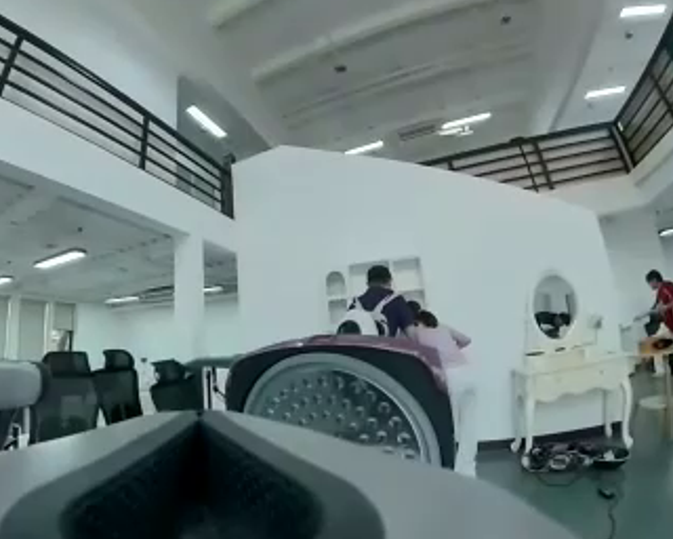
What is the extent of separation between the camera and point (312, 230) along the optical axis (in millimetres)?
3664

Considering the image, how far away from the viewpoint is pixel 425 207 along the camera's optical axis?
11.349 ft

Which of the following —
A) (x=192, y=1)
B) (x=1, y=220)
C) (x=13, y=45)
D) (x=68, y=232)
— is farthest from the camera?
(x=192, y=1)

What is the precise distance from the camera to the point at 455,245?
10.892ft

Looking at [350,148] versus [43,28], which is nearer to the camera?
[43,28]

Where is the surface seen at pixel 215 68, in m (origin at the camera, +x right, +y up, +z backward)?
(-1.751, 3.358, -4.437)

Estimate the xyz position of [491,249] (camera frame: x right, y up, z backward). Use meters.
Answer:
(1.528, 0.185, -3.259)

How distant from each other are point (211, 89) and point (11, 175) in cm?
371.6

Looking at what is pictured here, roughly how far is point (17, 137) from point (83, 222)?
157.2 centimetres

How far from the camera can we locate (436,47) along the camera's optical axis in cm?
583.7

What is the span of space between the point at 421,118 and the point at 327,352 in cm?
854.6

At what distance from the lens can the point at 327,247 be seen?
3.585 metres

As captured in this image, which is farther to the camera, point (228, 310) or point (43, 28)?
point (228, 310)

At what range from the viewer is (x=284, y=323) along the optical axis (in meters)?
3.521

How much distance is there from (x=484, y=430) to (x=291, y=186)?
3313 millimetres

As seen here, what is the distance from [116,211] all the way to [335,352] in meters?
2.810

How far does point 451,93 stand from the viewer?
7.152 meters

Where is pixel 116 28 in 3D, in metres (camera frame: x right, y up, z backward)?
(-2.322, 2.956, -2.561)

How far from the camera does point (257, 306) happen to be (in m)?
3.683

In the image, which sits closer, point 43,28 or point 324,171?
point 43,28

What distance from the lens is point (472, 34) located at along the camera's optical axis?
563.1 cm

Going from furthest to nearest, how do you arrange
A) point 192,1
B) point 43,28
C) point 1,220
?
point 192,1
point 1,220
point 43,28

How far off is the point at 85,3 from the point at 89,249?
10.504ft
